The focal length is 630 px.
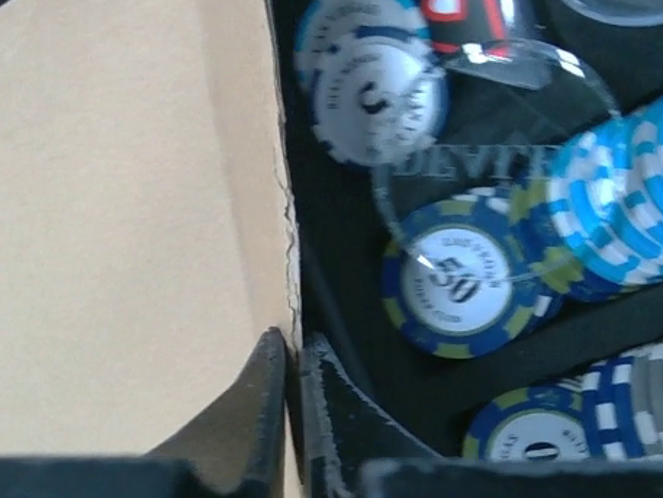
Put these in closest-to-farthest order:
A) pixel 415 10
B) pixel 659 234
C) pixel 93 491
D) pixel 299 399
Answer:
pixel 93 491, pixel 299 399, pixel 659 234, pixel 415 10

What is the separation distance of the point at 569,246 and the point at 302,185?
0.235 feet

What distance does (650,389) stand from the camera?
139mm

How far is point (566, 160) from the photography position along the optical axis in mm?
149

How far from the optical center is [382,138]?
0.554 ft

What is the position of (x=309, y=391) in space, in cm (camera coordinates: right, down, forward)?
(-0.4, 2.4, 10.3)

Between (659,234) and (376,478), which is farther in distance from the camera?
(659,234)

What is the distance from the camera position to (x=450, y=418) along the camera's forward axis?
0.163 m

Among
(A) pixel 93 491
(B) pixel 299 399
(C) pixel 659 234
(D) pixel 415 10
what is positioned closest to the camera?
(A) pixel 93 491

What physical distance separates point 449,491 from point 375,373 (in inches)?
5.36

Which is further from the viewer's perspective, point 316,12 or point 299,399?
point 316,12

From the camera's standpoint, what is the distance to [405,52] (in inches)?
6.53

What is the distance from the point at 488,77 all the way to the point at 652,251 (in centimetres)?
5.6

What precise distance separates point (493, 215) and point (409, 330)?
0.120ft

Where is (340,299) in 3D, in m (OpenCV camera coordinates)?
(0.002, 0.014, 0.171)

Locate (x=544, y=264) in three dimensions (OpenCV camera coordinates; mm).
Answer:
(50, 4, 150)

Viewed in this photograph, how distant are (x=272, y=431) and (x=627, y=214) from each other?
101 mm

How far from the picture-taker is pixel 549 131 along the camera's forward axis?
15.2 cm

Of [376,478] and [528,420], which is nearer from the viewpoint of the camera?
[376,478]

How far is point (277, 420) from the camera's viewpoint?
91 mm

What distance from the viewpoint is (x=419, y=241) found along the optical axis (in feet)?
0.529

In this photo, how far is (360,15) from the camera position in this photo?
0.171 metres

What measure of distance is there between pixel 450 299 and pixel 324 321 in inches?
1.38
